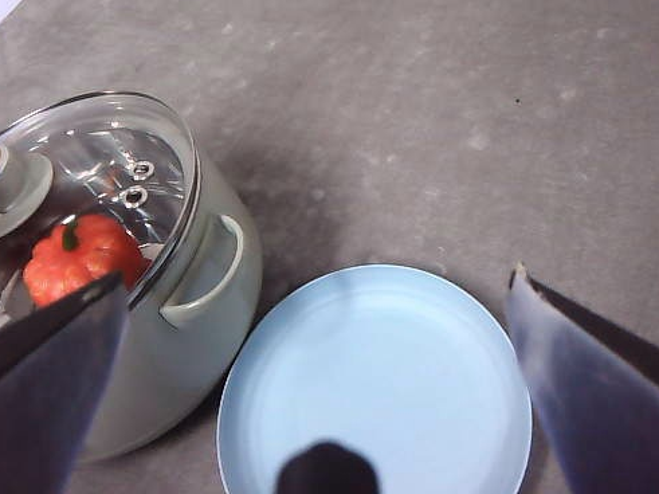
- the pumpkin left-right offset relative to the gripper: 16.3 cm left
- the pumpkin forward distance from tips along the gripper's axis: 25.6 cm
